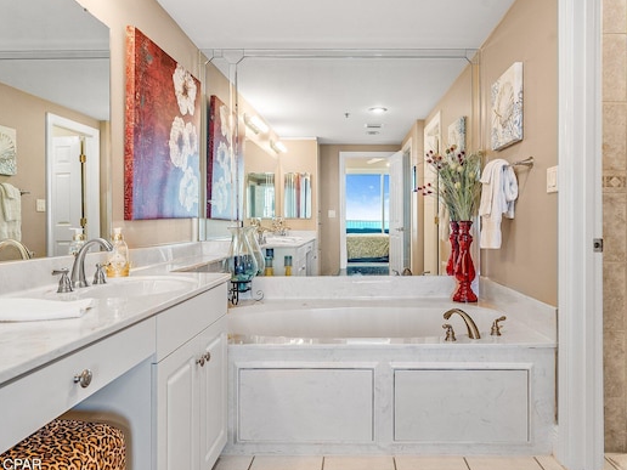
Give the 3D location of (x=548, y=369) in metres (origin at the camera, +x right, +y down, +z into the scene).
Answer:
(1.07, 0.62, 1.98)

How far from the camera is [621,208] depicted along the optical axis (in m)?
1.90

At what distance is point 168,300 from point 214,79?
2163mm

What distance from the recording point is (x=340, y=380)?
80.0 inches

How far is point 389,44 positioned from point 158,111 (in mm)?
1518

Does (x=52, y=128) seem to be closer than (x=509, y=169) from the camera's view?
Yes

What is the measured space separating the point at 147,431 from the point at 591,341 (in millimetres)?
1720

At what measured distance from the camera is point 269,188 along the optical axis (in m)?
3.15

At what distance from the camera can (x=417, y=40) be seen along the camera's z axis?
9.28ft

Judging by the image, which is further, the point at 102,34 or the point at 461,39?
the point at 461,39

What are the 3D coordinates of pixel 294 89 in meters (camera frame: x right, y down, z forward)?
(-0.13, -1.01, 3.09)

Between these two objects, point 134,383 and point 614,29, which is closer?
point 134,383

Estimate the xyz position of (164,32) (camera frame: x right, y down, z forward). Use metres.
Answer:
(-0.84, -1.16, 2.58)

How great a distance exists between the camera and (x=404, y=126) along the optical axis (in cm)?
312

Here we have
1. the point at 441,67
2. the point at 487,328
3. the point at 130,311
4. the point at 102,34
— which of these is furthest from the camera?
the point at 441,67

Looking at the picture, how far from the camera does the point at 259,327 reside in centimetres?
277

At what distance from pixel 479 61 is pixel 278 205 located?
1.66 meters

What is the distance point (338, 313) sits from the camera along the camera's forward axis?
9.29 feet

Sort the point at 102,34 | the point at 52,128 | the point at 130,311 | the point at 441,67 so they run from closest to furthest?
the point at 130,311 < the point at 52,128 < the point at 102,34 < the point at 441,67

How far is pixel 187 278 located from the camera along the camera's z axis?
6.13ft

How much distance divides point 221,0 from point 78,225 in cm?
142

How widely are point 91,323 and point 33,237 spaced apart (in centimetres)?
73

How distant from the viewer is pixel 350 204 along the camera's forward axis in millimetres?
3158
